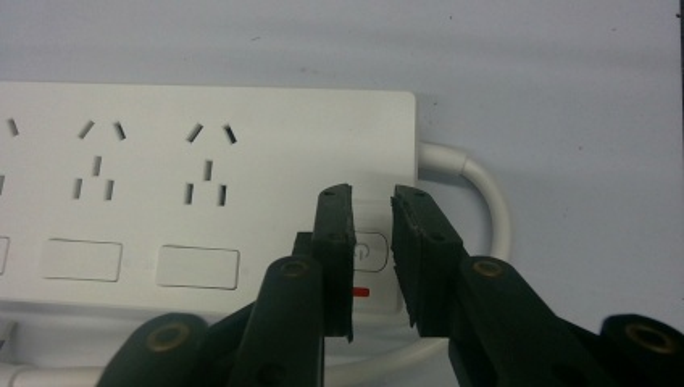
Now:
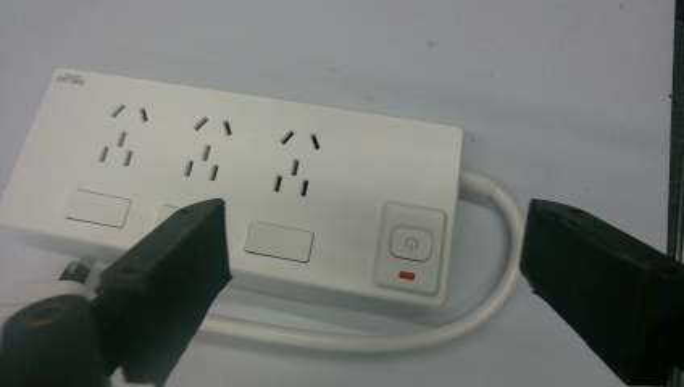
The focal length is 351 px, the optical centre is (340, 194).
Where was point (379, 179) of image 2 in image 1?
[315, 172]
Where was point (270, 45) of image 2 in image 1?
[175, 18]
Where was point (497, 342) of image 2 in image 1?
hidden
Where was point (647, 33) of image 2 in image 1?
out of view
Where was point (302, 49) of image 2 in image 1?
[215, 17]
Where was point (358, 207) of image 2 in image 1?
[292, 211]
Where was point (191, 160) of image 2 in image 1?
[79, 177]
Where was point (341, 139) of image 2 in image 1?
[262, 126]
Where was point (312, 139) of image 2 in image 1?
[225, 131]
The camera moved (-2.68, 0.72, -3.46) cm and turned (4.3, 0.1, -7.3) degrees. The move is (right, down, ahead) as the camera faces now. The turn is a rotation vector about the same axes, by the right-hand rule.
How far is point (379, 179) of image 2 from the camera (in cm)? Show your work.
In image 1: (315, 172)
Lens distortion: small
Without the rotation = (315, 172) rotated by (-4.3, -0.1, 7.3) degrees = (316, 195)
Parallax in x = 316 − 379 = -63 px
Pixels from centre = 316 − 340 = -24 px
Depth = (focal length × move right − pixels from centre × move ahead) / parallax = (351 × (-2.68) − (-24) × (-3.46)) / (-63) = (-940.68 − 83.04) / (-63) = -1023.72 / (-63) = 16.2 cm
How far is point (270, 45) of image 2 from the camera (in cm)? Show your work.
In image 1: (175, 18)
Lens distortion: small
Without the rotation = (175, 18) rotated by (-4.3, -0.1, 7.3) degrees = (201, 31)
Parallax in x = 201 − 270 = -69 px
Pixels from centre = 201 − 340 = -139 px
Depth = (focal length × move right − pixels from centre × move ahead) / parallax = (351 × (-2.68) − (-139) × (-3.46)) / (-69) = (-940.68 − 480.94) / (-69) = -1421.62 / (-69) = 20.6 cm
